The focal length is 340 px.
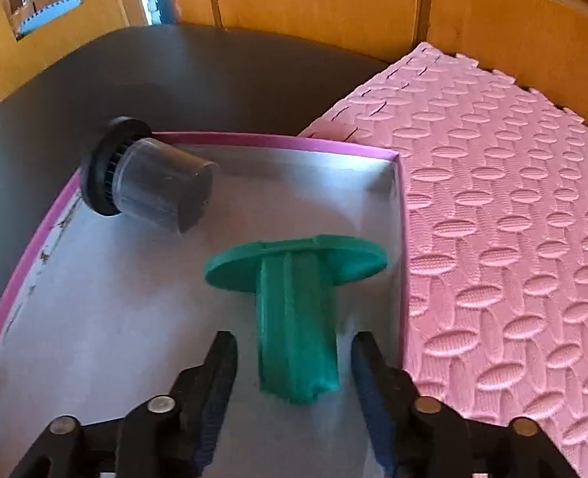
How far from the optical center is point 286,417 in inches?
4.86

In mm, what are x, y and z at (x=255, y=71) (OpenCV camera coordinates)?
(-46, -200, 370)

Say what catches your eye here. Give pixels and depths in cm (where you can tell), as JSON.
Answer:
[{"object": "pink foam mat", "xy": [550, 251], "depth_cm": 16.6}, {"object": "black-capped clear jar", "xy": [152, 187]}, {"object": "pink-rimmed tray", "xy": [25, 262], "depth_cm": 14.2}]

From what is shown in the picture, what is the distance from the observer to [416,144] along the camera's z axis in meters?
0.221

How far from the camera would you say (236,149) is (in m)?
0.188

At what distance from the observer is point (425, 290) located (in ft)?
0.517

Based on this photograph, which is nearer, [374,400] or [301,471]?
[374,400]

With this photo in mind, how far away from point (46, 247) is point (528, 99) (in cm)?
42.4

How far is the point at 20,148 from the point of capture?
0.346 meters

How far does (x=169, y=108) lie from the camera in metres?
0.333

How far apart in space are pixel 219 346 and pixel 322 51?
0.404m

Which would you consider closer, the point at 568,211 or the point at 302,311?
the point at 302,311

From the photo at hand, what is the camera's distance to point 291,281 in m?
0.121

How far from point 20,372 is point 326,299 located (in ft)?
0.559

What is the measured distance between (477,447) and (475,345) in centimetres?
8.6

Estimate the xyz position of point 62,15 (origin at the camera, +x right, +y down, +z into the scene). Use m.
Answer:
(-1.116, -1.099, 1.090)

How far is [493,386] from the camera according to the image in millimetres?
127

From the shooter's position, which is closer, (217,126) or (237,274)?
(237,274)
